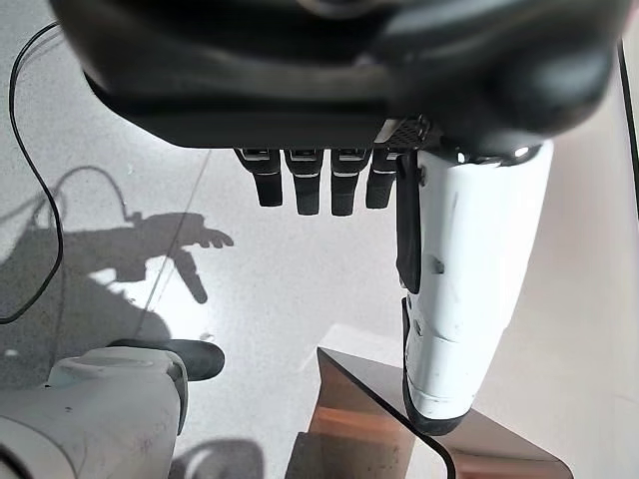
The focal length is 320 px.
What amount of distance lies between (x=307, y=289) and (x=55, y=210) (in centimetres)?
45.7

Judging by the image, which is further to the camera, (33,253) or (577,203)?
(577,203)

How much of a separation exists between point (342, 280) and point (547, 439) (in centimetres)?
85.9

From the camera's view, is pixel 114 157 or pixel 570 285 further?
pixel 570 285

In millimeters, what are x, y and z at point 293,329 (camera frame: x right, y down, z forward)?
(-77, 193, 667)

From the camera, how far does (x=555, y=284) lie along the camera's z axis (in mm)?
1149

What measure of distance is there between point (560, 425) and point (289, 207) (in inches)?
43.66

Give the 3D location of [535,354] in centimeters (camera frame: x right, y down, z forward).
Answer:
(65.0, 37.6, 103.3)

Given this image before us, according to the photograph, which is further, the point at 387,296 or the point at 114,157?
the point at 387,296

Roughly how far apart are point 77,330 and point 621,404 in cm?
172.5

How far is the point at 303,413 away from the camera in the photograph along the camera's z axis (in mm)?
648

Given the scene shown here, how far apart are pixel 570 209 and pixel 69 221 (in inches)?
61.47

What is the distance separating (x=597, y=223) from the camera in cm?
136.1

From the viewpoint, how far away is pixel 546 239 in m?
1.17

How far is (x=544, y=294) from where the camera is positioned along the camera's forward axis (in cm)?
110.9

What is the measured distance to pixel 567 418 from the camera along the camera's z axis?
3.475 ft

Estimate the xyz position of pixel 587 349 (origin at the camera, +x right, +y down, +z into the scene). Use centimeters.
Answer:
(92.8, 41.0, 117.6)

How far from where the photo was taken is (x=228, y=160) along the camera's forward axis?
65.7 cm

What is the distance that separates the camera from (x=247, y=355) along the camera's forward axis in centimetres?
61.5

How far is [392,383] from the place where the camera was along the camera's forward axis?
59.2 centimetres

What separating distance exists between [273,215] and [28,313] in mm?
420

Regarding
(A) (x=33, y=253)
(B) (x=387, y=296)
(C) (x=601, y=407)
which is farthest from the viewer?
(C) (x=601, y=407)

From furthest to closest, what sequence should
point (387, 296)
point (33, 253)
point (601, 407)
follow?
point (601, 407)
point (387, 296)
point (33, 253)
